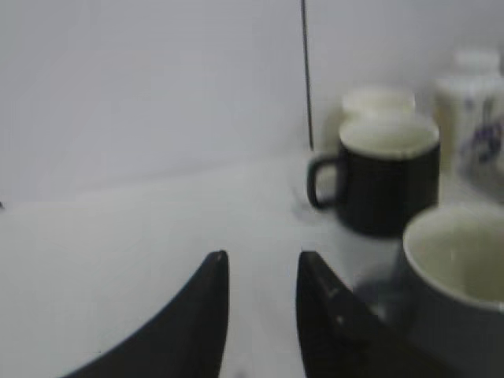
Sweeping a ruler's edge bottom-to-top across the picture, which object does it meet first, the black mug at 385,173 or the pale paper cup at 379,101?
the black mug
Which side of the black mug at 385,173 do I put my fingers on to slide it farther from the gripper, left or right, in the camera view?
left
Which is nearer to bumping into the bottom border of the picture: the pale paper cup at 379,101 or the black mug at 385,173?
the black mug
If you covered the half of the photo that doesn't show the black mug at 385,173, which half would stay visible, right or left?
right
